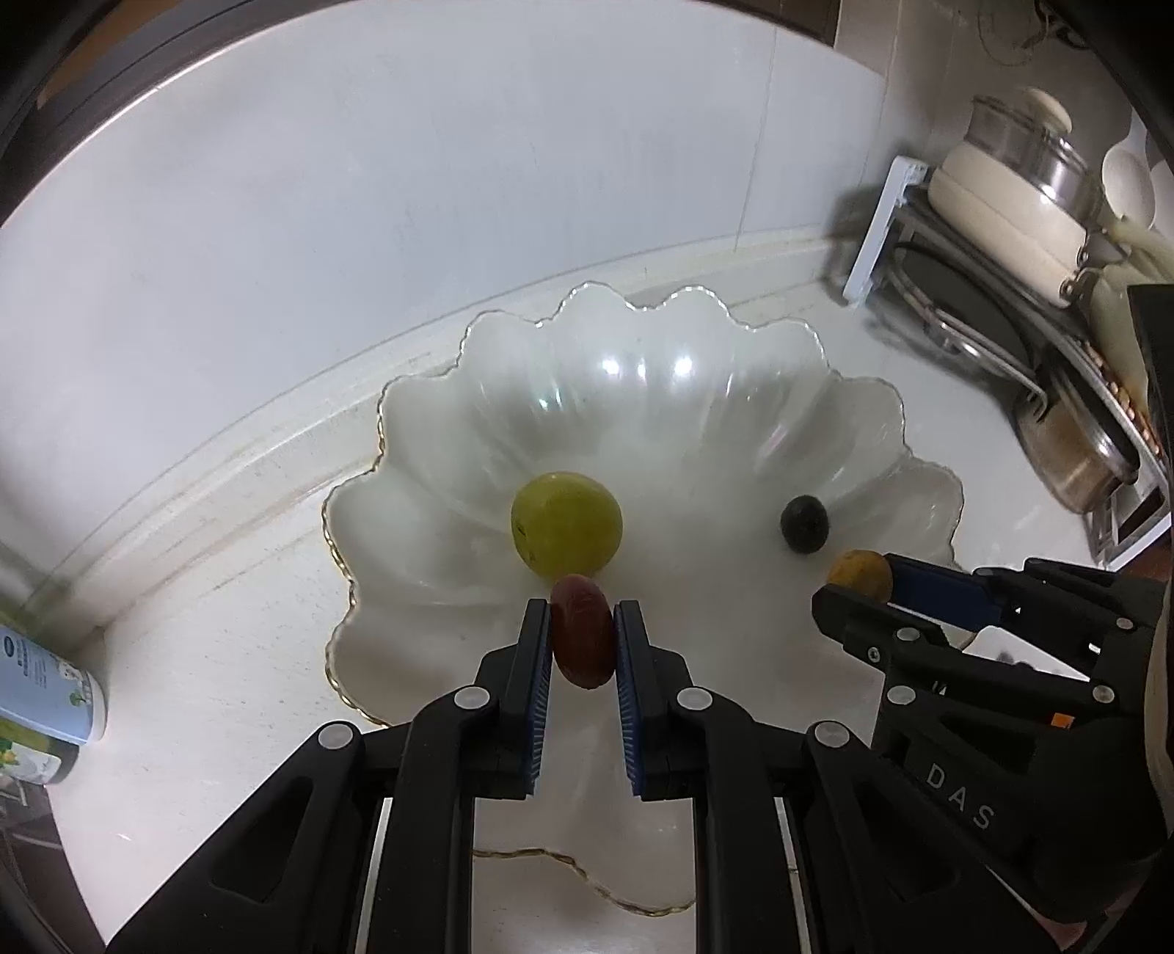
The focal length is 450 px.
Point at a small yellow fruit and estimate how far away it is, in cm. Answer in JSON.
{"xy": [564, 518], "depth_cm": 17.9}
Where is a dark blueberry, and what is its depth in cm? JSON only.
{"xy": [805, 525], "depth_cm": 20.4}
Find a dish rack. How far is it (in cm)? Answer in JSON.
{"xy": [899, 220], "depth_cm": 25.3}
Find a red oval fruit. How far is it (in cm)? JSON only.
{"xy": [580, 614], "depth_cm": 11.4}
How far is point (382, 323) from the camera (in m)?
0.213
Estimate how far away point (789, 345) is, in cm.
22.6
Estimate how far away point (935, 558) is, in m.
0.166
